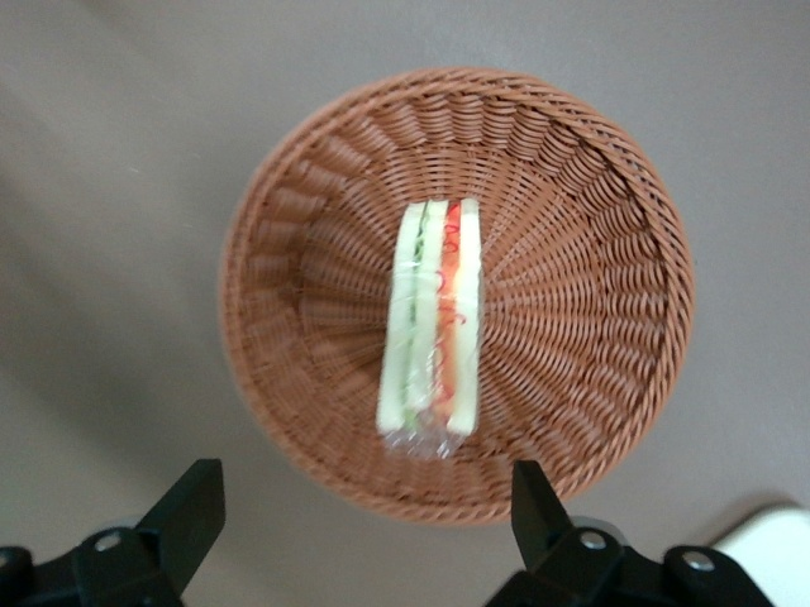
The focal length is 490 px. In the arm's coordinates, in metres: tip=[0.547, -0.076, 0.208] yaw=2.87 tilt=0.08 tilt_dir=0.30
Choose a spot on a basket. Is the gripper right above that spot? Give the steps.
Basket: pixel (589, 264)
Going straight down, the gripper lands at: (395, 374)
Error right in the picture ≈ 0.125 m
Error up in the picture ≈ 0.044 m
Picture right, in the arm's axes = (cos(yaw), sin(yaw)) = (cos(2.87), sin(2.87)) = (-0.963, 0.268)
Picture up, in the arm's axes = (-sin(yaw), cos(yaw)) = (-0.268, -0.963)
Move = error right * picture right + error up * picture up = 0.125 * (-0.963, 0.268) + 0.044 * (-0.268, -0.963) = (-0.132, -0.009) m
Goal = tip + move = (0.547, -0.076) + (-0.132, -0.009) = (0.415, -0.085) m
Distance to move = sqrt((-0.132)^2 + (-0.009)^2) = 0.132 m
Lined up (within 0.02 m)? 0.132 >= 0.02, so no
